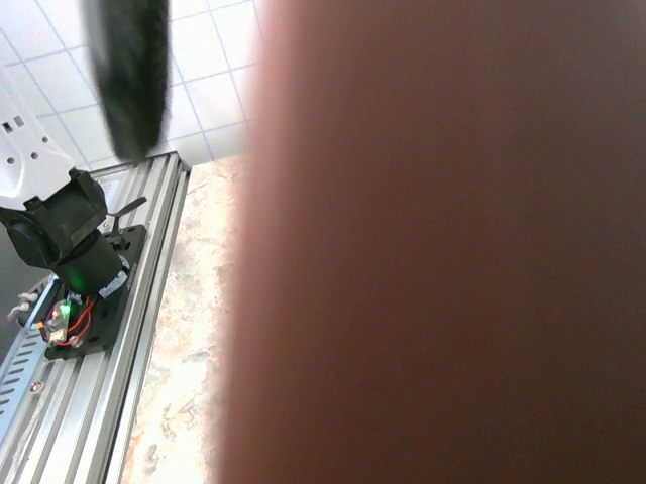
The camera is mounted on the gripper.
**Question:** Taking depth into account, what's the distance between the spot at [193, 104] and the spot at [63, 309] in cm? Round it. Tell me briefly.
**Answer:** I get 39 centimeters.

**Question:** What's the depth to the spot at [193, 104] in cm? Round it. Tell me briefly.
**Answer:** Around 66 centimeters.

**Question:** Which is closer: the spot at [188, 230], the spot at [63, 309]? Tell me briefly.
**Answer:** Closer: the spot at [63, 309]

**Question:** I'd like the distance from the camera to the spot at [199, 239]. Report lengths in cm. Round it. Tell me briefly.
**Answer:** Around 51 centimeters.

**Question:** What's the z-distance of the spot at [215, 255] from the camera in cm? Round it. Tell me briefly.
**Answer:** 48 centimeters.

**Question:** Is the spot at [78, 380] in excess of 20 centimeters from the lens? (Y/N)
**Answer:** Y

